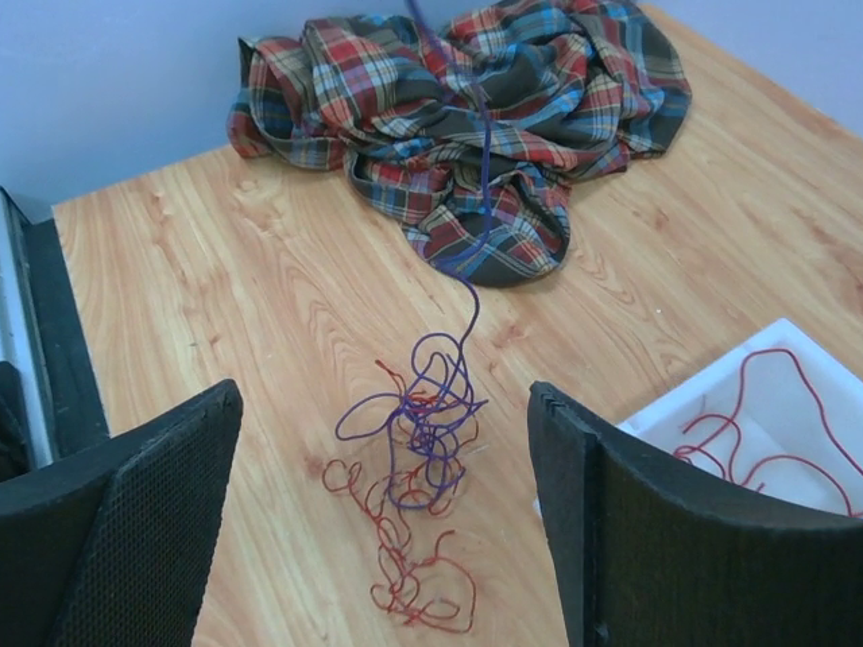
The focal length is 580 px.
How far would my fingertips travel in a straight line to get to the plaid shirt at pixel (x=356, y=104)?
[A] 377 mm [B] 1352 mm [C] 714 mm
[A] 377 mm
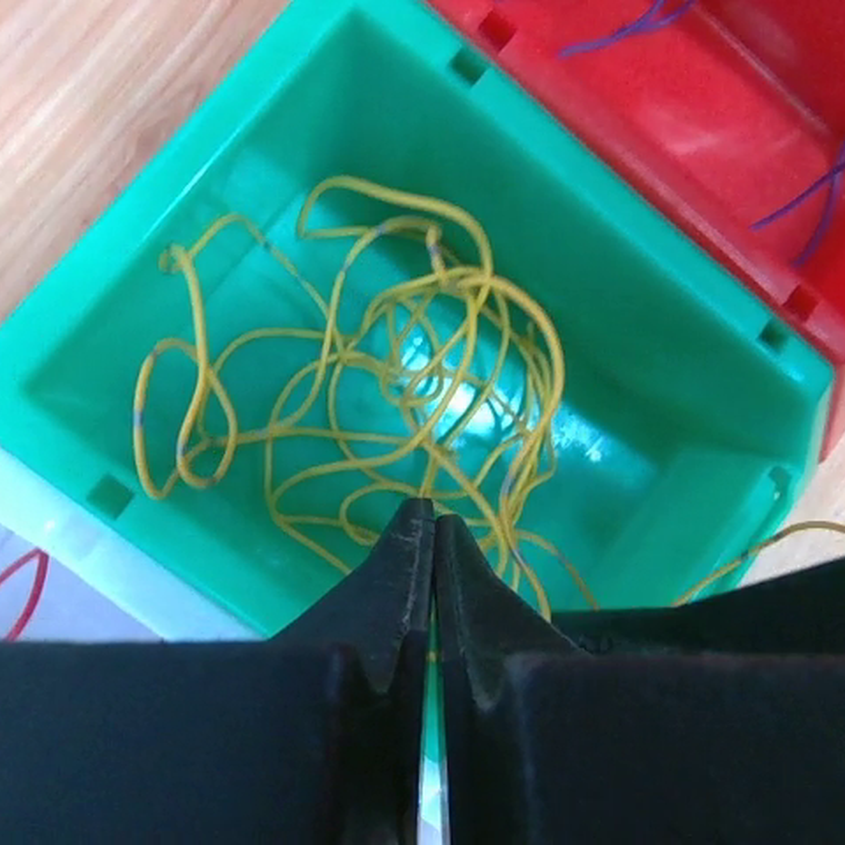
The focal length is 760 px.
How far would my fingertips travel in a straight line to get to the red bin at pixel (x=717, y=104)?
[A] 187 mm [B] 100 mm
[A] 187 mm
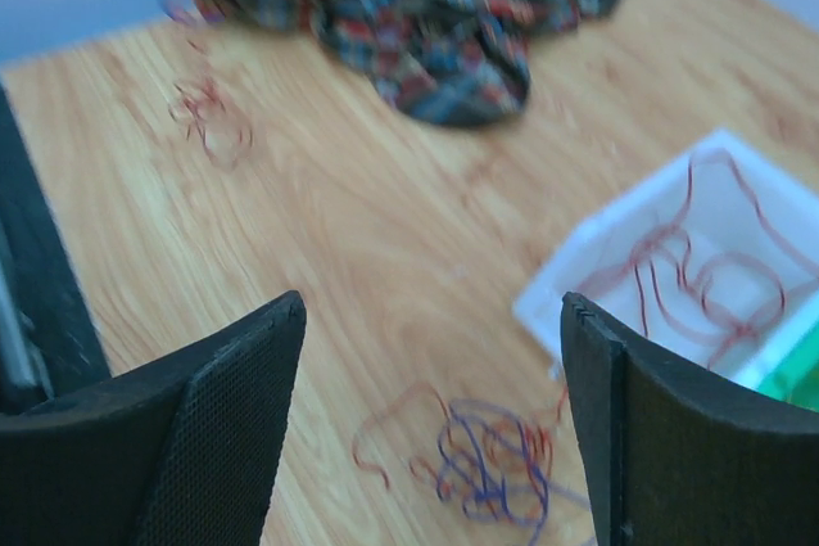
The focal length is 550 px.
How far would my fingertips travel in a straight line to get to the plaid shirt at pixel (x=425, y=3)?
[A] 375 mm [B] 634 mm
[A] 375 mm
